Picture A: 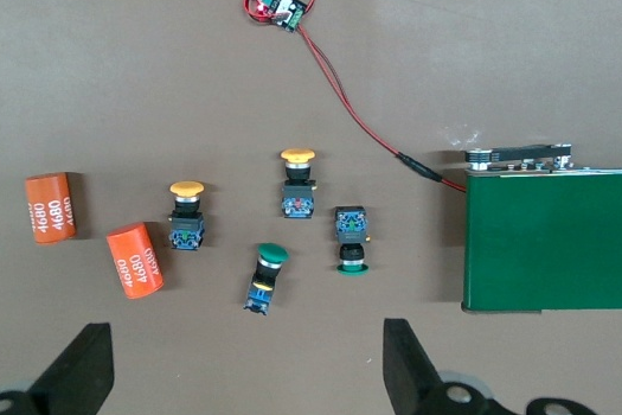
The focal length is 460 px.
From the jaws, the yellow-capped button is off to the left as seen in the photo.
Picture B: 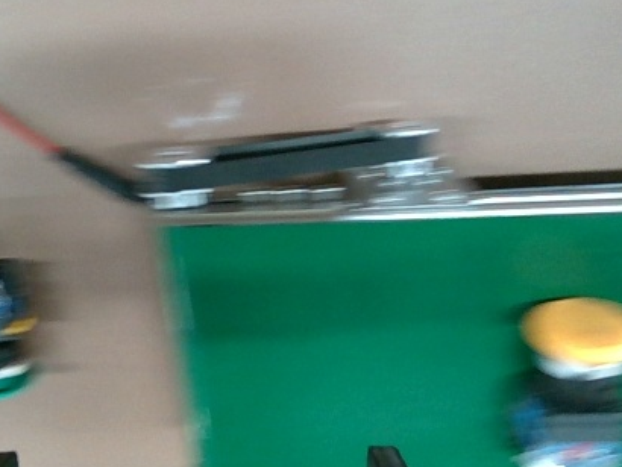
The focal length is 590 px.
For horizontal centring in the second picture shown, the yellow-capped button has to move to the left.
